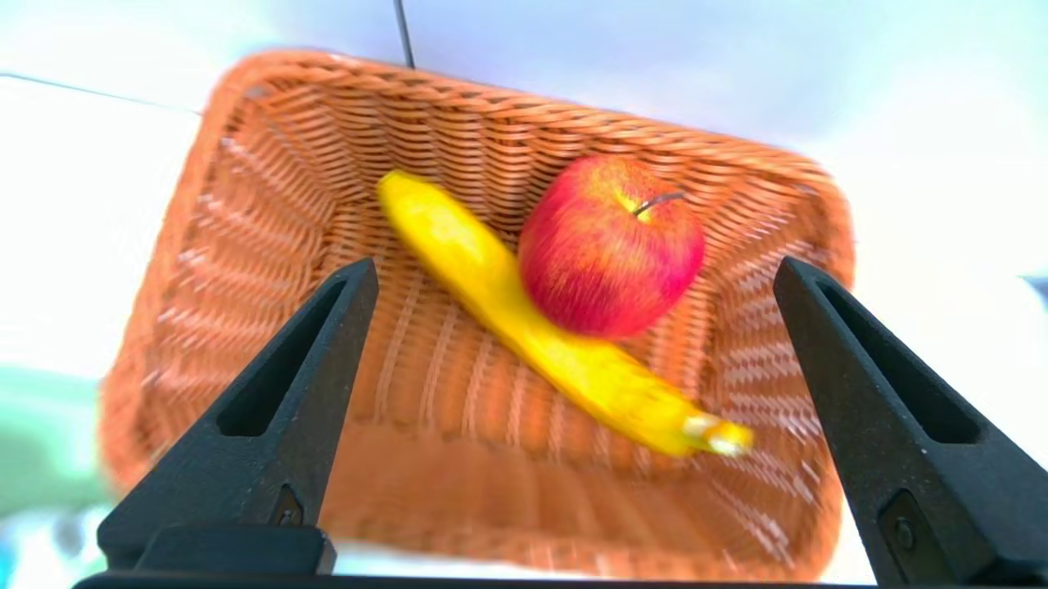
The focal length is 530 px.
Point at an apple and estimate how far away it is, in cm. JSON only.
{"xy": [612, 242], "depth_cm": 22.3}
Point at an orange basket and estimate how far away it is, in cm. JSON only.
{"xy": [481, 473], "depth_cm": 25.3}
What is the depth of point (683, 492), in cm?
26.8
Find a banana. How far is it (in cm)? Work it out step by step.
Position in the image: (594, 373)
Endpoints: (378, 195), (706, 451)
Apparent size = √((706 - 378)² + (451 - 195)²) = 416 px
Real size ≈ 19.6 cm
Distance = focal length × real size / apparent size = 530 × 19.6 / 416 = 25.0 cm
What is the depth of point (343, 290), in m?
0.10
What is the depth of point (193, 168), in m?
0.22
